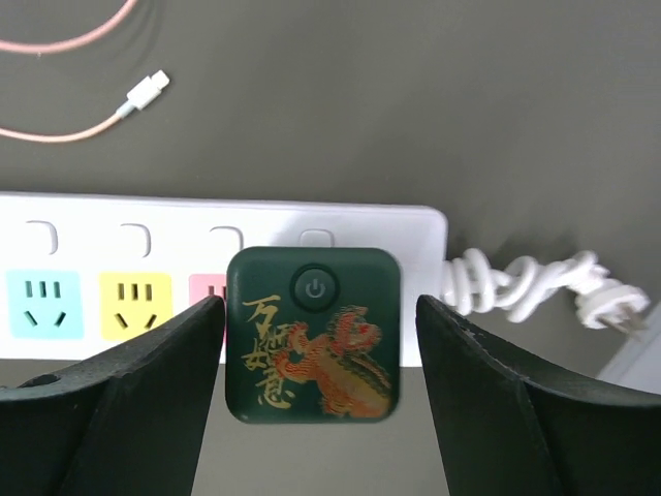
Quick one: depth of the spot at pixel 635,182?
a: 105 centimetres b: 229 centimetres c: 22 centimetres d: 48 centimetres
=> c
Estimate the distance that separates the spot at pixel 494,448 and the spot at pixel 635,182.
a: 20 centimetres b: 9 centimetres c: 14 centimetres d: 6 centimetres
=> a
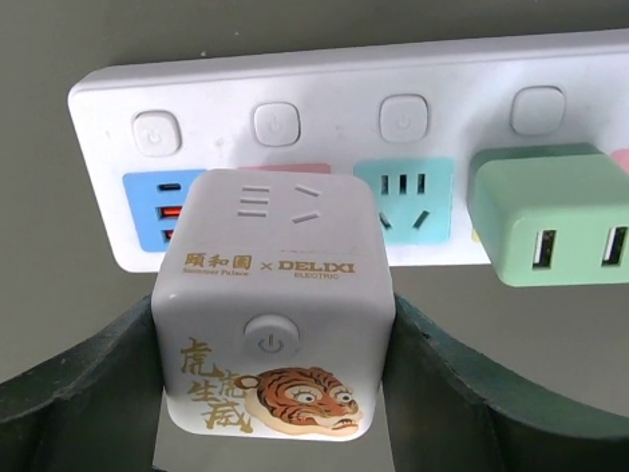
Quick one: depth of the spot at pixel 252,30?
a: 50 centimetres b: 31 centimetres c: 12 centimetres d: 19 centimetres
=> d
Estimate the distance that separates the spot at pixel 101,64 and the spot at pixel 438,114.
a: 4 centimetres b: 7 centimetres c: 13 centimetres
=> c
